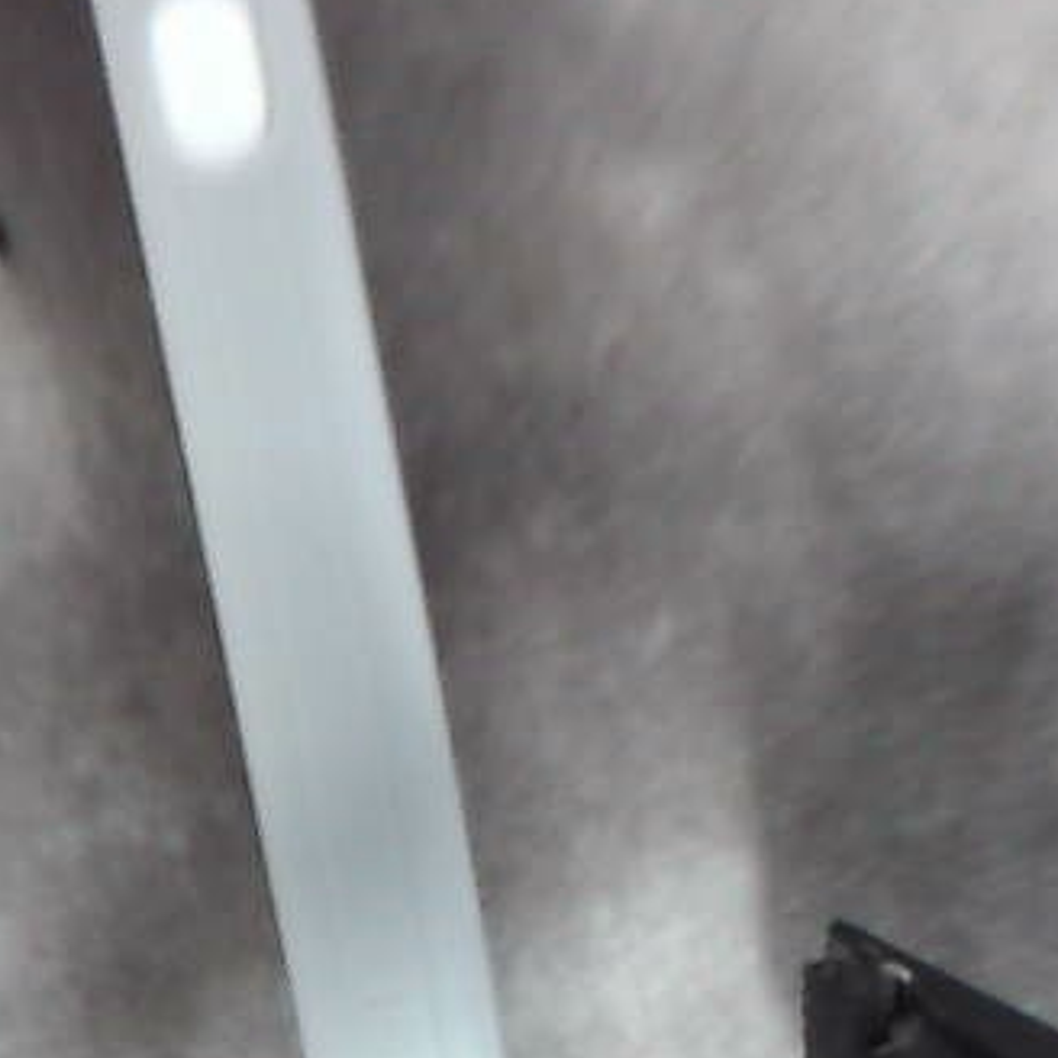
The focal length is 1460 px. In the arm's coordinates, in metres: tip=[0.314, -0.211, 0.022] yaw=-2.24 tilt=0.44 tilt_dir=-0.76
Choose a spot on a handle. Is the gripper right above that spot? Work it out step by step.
Handle: pixel (317, 746)
Spot straight below the gripper: (322, 972)
Offset right in the picture ≈ 0.000 m
Offset up in the picture ≈ 0.021 m
Picture right, in the arm's axes = (cos(yaw), sin(yaw)) = (cos(-2.24), sin(-2.24)) = (-0.620, -0.784)
Picture up, in the arm's axes = (-sin(yaw), cos(yaw)) = (0.784, -0.620)
Move = offset right × picture right + offset up × picture up = 0.000 × (-0.620, -0.784) + 0.021 × (0.784, -0.620) = (0.016, -0.013) m
New position = tip + move = (0.314, -0.211) + (0.016, -0.013) = (0.330, -0.224) m
Distance to move = √(0.016² + (-0.013)²) = 0.021 m
Lined up (within 0.02 m)? 0.021 ≥ 0.02, so no
